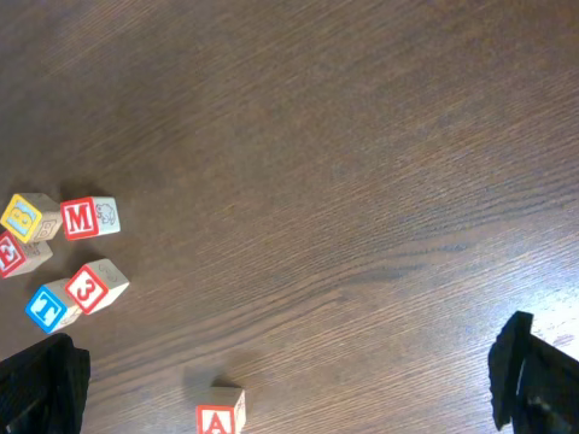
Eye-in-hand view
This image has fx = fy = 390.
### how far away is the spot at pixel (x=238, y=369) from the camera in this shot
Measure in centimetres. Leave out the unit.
32.1

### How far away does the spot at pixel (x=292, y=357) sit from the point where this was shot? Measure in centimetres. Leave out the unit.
31.4

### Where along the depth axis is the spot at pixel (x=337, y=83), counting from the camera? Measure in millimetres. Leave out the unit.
298

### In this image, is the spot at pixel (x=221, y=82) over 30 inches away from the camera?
no

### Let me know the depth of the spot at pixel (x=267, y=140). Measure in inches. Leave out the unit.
12.1

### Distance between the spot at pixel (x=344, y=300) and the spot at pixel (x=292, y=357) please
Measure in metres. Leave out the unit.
0.063

